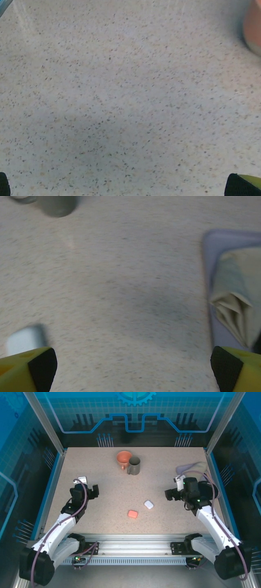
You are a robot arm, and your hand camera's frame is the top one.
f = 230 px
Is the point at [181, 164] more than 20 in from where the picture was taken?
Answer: no
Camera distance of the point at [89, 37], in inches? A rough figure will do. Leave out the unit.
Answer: 15
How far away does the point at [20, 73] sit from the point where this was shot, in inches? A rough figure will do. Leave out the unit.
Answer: 13
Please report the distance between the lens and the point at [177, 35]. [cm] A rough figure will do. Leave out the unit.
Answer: 39
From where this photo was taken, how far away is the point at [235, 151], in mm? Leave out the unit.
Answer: 274
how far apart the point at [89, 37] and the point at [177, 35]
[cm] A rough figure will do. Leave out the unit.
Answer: 15
